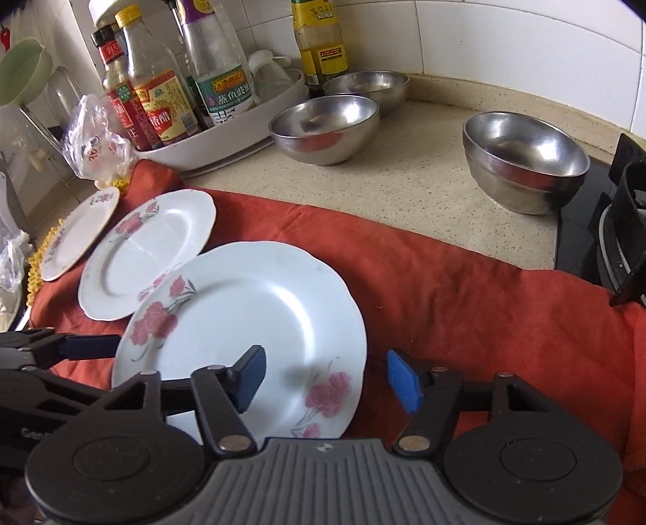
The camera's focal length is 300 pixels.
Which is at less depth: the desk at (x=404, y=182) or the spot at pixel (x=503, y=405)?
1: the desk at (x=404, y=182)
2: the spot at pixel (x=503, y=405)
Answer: 2
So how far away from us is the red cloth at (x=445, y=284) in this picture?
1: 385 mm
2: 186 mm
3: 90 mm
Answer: 2
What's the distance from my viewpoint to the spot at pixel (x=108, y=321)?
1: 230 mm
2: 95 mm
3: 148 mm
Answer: 1
